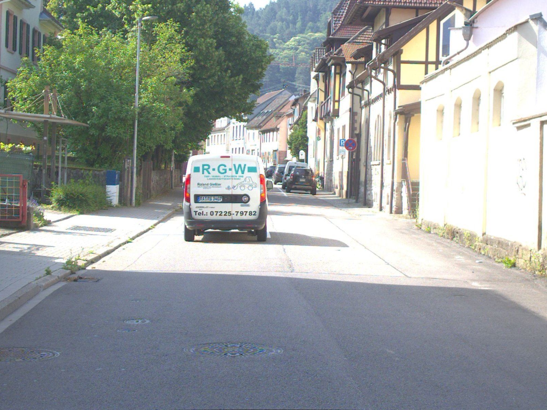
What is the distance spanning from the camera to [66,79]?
41810 millimetres

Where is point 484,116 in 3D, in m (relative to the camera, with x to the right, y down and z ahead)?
(4.37, -1.82, 24.28)

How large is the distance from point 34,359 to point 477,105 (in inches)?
674

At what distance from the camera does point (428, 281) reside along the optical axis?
17063 millimetres

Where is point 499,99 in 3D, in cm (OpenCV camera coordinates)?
(427, -198, 2220)

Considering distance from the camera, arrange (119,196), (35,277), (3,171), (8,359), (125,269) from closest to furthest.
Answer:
(8,359) < (35,277) < (125,269) < (3,171) < (119,196)

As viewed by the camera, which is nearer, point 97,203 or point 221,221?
point 221,221

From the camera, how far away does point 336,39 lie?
71.3m

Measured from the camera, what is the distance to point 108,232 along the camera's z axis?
25417 mm

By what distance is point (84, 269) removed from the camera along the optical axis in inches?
659

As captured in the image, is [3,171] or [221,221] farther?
[3,171]

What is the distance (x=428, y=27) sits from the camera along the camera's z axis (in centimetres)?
4150

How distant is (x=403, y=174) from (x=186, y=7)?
15193 millimetres

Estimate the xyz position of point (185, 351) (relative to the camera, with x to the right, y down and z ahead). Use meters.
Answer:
(-0.74, 1.23, 9.91)

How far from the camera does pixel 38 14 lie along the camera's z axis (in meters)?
58.7

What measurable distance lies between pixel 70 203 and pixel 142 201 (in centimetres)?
610

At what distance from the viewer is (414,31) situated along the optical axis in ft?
142

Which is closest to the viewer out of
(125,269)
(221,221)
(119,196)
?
(125,269)

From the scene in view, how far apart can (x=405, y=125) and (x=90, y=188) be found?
43.1 feet

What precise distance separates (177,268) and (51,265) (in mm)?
1987

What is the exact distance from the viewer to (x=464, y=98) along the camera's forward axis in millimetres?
26759

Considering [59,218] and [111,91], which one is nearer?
[59,218]

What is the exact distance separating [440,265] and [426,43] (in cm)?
2335
